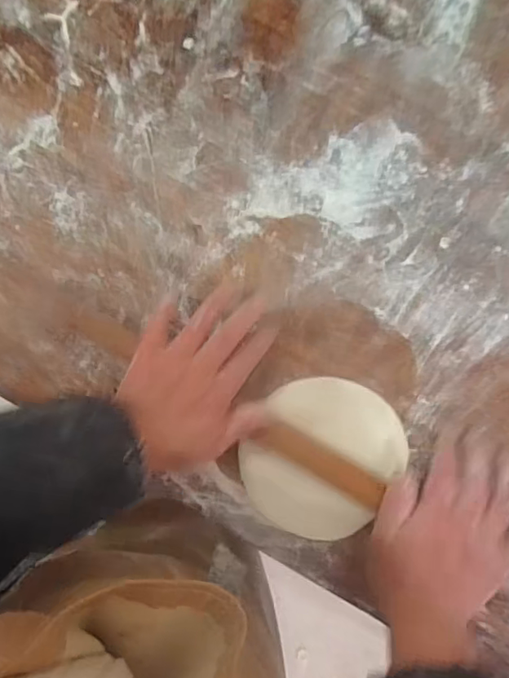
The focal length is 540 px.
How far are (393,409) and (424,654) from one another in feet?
0.588

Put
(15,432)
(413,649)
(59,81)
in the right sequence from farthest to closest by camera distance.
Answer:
(59,81) → (413,649) → (15,432)

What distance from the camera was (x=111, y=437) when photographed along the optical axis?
13.94 inches

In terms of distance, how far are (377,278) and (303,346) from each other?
0.081 m

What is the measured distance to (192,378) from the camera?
0.409 metres

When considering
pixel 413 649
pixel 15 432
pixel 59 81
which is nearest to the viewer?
pixel 15 432

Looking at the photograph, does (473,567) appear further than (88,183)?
No

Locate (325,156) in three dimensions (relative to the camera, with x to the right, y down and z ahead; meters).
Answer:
(0.054, -0.146, 0.452)

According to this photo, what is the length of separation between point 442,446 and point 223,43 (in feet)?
1.209

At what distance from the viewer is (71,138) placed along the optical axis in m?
0.448

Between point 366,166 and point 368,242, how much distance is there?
0.196 feet

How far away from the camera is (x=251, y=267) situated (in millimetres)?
455

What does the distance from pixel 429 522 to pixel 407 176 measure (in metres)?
0.269

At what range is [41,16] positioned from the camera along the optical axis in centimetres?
44.5

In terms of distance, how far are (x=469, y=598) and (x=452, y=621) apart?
20 mm

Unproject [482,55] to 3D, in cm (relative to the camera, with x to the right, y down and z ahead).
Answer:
(17.3, -21.8, 45.3)

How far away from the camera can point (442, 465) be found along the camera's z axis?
1.408 ft

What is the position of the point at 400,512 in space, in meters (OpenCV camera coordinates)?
(0.108, 0.132, 0.411)

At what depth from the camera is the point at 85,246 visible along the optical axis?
1.472ft

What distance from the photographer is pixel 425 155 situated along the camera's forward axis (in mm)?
451

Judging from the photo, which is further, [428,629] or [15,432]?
[428,629]

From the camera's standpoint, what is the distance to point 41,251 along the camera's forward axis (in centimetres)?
44.9

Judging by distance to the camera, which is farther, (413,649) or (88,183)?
(88,183)
